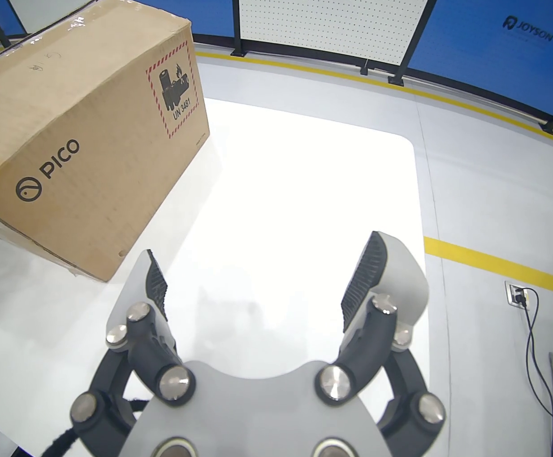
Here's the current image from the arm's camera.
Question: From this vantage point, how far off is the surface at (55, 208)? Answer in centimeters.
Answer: 16.5 centimeters

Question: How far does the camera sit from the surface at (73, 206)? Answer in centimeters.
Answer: 18.1 centimeters

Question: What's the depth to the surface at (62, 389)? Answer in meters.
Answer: 0.190 meters

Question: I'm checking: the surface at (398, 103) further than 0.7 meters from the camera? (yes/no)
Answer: yes

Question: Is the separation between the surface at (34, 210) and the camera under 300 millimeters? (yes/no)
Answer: yes

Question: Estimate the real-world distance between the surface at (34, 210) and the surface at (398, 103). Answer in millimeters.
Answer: 2221 millimeters

